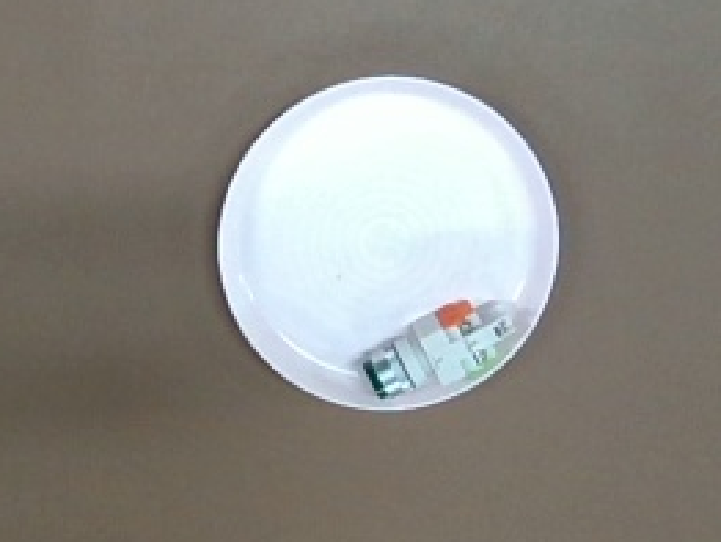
Depth reading at the spot at pixel (1, 273) in inches?

Approx. 23.2 inches.

Depth reading at the spot at pixel (207, 482) in inches?

Approx. 24.4 inches.

Depth reading at the spot at pixel (411, 488) in inches?

Approx. 24.8 inches.

